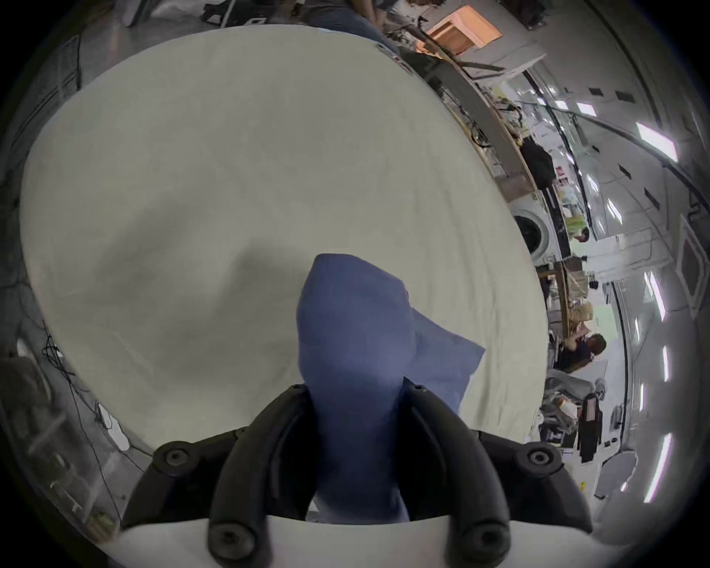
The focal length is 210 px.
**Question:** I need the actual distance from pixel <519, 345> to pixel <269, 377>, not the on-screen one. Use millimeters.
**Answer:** 641 millimeters

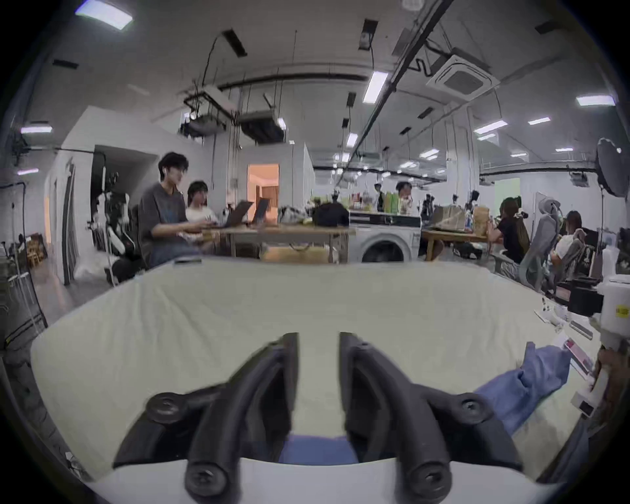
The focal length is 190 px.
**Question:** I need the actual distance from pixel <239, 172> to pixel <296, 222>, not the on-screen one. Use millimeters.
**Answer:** 5612 millimeters

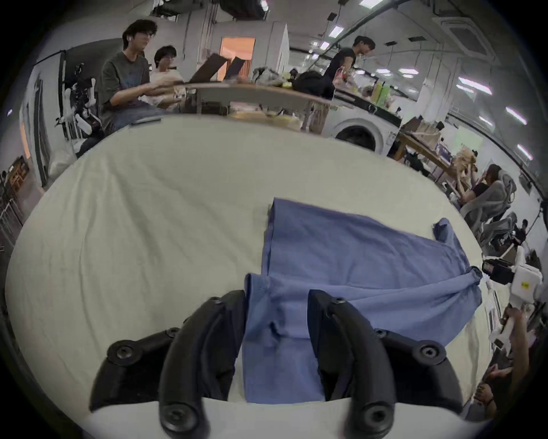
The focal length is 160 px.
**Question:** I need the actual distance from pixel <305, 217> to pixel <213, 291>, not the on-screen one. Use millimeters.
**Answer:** 166 millimeters

